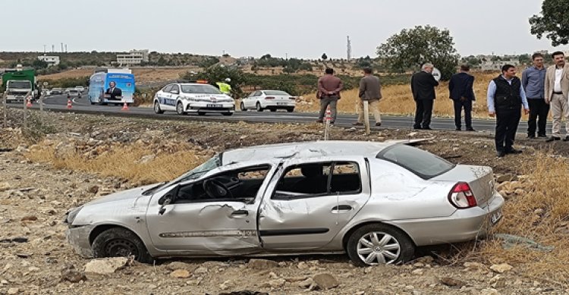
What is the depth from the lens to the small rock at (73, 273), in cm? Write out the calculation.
Edges: (60, 276), (86, 276)
Real size parallel to the image plane ~ 26.2 cm
Apparent size = 86 - 60 = 26 px
Focal length ~ 710 px
Distance from the camera = focal length * real size / apparent size = 710 * 26.2 / 26 = 715.5 cm
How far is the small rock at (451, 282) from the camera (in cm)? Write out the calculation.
Edges: (439, 280), (465, 284)
Real size parallel to the image plane ~ 23.7 cm
Apparent size = sqrt((465 - 439)**2 + (284 - 280)**2) = 26 px
Distance from the camera = focal length * real size / apparent size = 710 * 23.7 / 26 = 647.2 cm
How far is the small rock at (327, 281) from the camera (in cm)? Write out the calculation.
Edges: (313, 281), (338, 281)
Real size parallel to the image plane ~ 23.6 cm
Apparent size = 338 - 313 = 25 px
Distance from the camera = focal length * real size / apparent size = 710 * 23.6 / 25 = 670.2 cm
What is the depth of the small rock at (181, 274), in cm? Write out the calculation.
Edges: (170, 273), (190, 273)
Real size parallel to the image plane ~ 21.7 cm
Apparent size = 190 - 170 = 20 px
Distance from the camera = focal length * real size / apparent size = 710 * 21.7 / 20 = 770.4 cm
